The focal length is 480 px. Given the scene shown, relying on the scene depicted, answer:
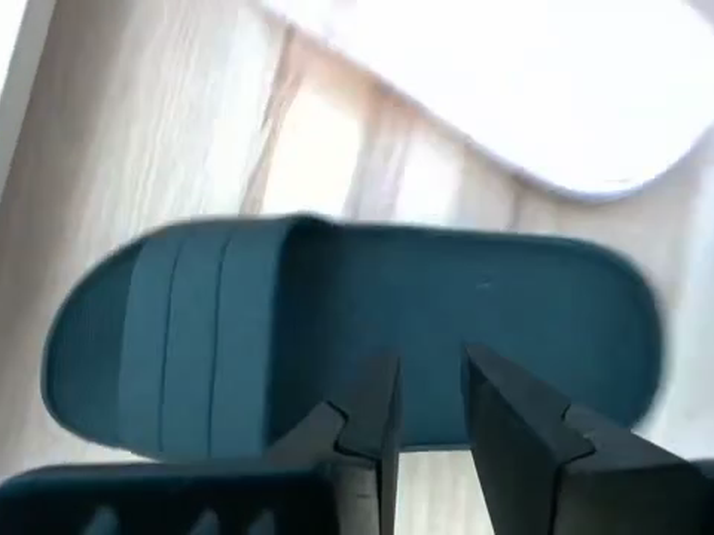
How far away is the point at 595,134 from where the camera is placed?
0.591ft

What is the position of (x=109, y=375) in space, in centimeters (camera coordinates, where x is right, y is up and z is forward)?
(-9.7, -4.3, 19.4)

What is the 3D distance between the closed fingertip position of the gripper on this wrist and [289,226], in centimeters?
8.0

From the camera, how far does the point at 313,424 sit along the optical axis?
6.8cm

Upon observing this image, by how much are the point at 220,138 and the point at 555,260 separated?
0.523ft

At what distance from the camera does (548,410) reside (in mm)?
69

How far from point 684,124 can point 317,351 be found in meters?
0.17

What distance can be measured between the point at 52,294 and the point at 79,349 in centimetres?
5.9

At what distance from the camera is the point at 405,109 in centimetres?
21.3

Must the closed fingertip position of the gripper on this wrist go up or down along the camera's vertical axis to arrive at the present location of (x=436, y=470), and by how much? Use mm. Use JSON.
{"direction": "down", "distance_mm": 64}

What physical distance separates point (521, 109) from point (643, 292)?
0.09m

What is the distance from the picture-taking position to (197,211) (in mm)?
230

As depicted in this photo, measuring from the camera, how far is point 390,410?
0.241ft

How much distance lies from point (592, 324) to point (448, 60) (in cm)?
12.2

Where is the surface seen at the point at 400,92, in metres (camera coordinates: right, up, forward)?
(0.019, 0.075, 0.206)

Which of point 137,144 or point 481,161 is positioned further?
point 137,144

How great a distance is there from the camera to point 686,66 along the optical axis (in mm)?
185

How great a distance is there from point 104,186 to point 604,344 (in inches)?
9.27

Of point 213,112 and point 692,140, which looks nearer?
point 692,140

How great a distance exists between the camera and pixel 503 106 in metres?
0.19

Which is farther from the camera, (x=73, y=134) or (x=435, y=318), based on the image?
(x=73, y=134)

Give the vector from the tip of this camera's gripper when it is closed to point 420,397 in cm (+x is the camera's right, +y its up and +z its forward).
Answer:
(0.7, -2.8, 6.7)

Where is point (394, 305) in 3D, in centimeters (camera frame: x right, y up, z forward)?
(1.4, -1.4, 18.0)

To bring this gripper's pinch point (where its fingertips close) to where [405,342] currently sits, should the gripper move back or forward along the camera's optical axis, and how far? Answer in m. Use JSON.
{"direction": "forward", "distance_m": 0.070}

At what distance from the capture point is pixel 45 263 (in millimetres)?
244
